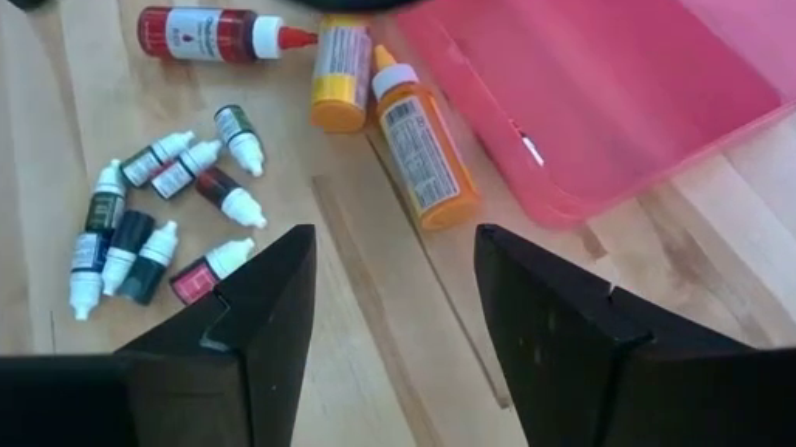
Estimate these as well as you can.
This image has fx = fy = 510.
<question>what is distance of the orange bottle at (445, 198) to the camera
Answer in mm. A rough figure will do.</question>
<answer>253 mm</answer>
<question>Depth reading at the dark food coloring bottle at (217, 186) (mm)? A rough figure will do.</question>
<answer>292 mm</answer>
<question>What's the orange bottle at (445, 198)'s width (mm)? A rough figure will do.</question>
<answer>31 mm</answer>
